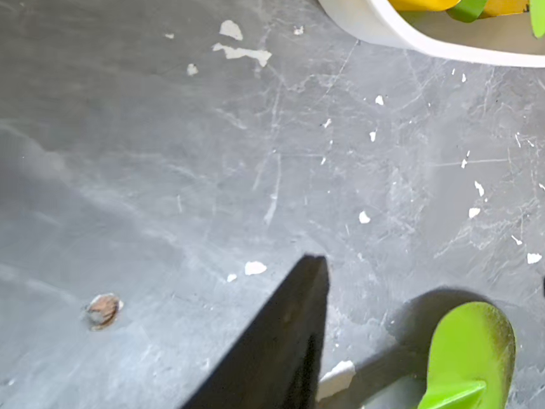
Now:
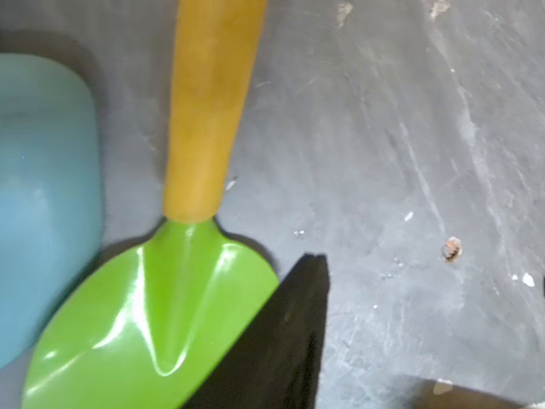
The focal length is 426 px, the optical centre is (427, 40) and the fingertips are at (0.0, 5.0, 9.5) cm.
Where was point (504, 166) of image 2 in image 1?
[144, 174]
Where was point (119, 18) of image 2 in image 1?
out of view
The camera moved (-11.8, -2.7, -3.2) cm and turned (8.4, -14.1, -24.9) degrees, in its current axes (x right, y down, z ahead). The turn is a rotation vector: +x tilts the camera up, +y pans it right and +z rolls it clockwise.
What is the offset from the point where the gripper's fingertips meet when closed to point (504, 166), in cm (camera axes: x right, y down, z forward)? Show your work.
Match in image 1: (144, 174)
Lens distortion: small
With the camera's turn undone = (144, 174) rotated by (-8.4, 14.1, 24.9) degrees = (229, 121)
Parallax in x = 229 - 504 = -275 px
Pixels from centre = 229 - 427 = -198 px
Depth = (focal length · move right - pixels from centre · move ahead) / parallax = (426 · (-11.8) - (-198) · (-3.2)) / (-275) = (-5026.8 - 633.6) / (-275) = -5660.4 / (-275) = 20.6 cm
Right of the camera ≈ 3.7 cm
Down from the camera ≈ 5.7 cm
From the fingertips = (right, down, depth) - fingertips = (3.7, 5.7, 20.6) - (0.0, 5.0, 9.5) = (3.7, 0.7, 11.1) cm
Would the fingertips close on that exact spot? no
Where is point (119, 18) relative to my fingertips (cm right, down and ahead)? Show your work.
Match in image 1: out of view, so can't triangulate
Estimated depth ≈ 13.8 cm
Right of the camera = (x - centre x) · depth / focal length = (119 - 427) · 13.8 / 426 = -10.0 cm
Down from the camera = (y - centre y) · depth / focal length = (18 - 40) · 13.8 / 426 = -0.7 cm
From the fingertips = (right, down, depth) - fingertips = (-10.0, -0.7, 13.8) - (0.0, 5.0, 9.5) = (-10.0, -5.7, 4.3) cm
Would the fingertips close on that exact spot? no
